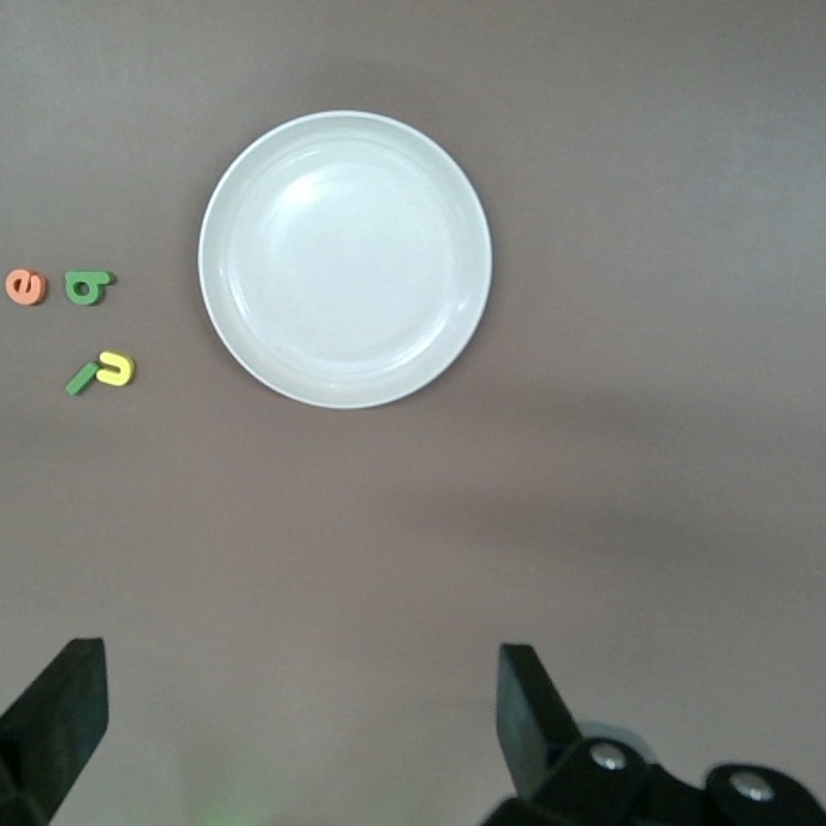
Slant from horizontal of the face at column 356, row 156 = 17°
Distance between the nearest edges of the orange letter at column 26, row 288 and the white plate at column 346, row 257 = 0.119 meters
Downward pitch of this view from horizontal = 75°
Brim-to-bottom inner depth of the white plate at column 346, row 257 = 0.022 meters
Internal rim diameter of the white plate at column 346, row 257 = 0.188 meters
